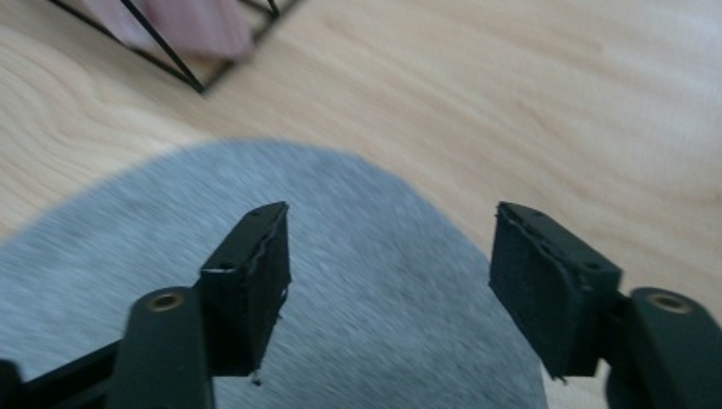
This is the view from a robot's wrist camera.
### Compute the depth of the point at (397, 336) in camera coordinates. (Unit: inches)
5.6 inches.

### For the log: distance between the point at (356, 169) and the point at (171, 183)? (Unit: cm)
8.5 centimetres.

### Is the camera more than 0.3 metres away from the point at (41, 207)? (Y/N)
N.

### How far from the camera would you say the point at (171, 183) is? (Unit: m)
0.169 metres.

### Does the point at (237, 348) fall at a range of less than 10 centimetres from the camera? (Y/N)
Y.

